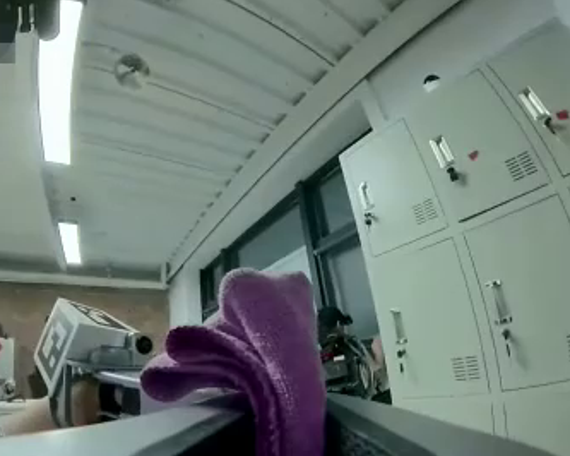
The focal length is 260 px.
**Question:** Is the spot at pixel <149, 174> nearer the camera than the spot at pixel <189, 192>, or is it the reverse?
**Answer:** The spot at pixel <149, 174>.

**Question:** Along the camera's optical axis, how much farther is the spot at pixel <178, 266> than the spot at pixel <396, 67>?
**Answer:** 2.67 m.

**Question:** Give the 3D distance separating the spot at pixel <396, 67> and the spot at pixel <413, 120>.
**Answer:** 0.98 m.

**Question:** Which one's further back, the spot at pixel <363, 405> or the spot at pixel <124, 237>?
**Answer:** The spot at pixel <124, 237>.

